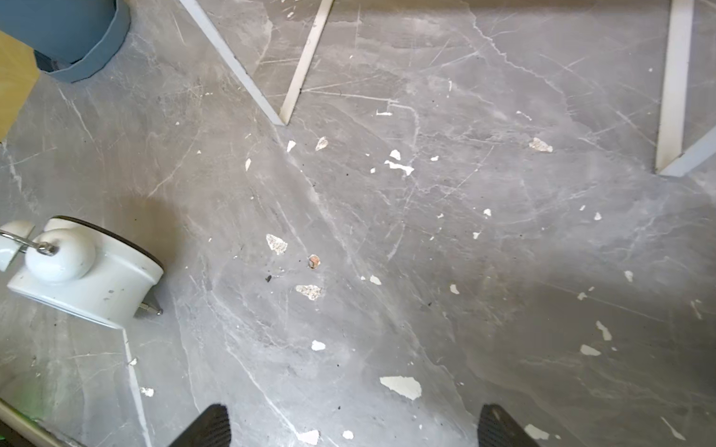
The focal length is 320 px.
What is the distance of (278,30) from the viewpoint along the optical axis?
0.336m

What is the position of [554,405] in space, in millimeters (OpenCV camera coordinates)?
(112, 97, 181)

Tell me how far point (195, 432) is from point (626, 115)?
0.294 m

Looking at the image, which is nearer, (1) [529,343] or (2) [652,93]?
(1) [529,343]

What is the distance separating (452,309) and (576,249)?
3.31 inches

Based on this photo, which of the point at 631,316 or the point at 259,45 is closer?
the point at 631,316

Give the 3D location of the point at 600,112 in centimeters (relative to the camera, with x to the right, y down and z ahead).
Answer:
(16.8, -7.1, 23.1)

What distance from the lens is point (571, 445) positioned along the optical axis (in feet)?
0.569

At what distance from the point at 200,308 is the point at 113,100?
277mm

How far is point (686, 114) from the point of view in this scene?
0.715 ft

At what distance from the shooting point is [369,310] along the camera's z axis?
22.2 centimetres

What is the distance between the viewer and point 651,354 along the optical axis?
179mm

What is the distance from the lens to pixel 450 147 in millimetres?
248

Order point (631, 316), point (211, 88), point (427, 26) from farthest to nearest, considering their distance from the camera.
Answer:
point (211, 88), point (427, 26), point (631, 316)

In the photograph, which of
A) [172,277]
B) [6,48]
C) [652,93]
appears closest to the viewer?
[652,93]

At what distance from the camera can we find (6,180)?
36.8 cm

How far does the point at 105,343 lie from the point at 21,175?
10.03 inches

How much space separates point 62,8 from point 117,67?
6.4 centimetres

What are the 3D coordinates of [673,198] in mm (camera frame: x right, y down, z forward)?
(193, -14, 203)

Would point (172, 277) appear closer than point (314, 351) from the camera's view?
No

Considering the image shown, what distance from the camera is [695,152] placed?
0.584ft

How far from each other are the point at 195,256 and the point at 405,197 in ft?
0.604

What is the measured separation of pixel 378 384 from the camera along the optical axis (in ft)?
0.673
